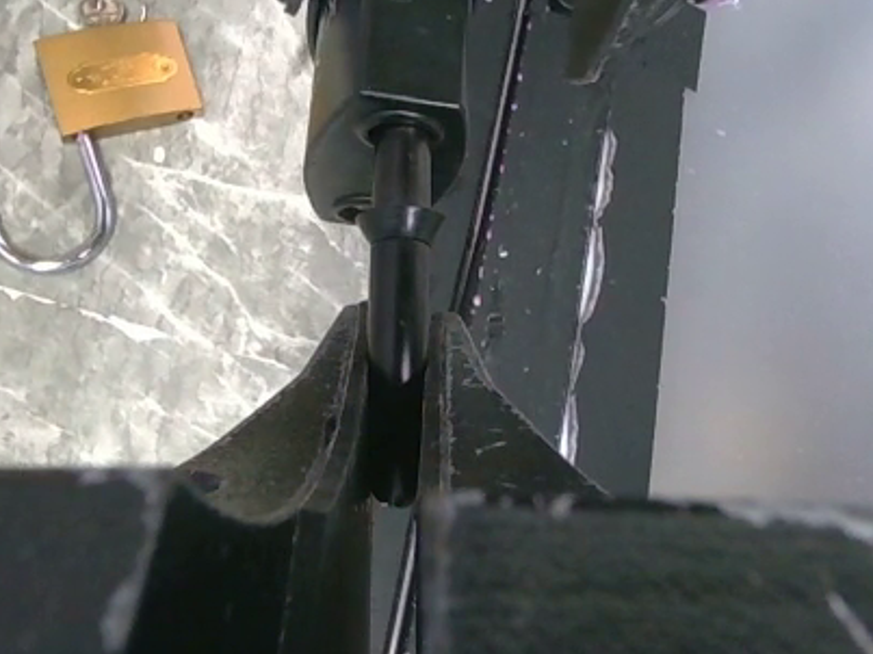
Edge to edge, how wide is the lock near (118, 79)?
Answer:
6.5 centimeters
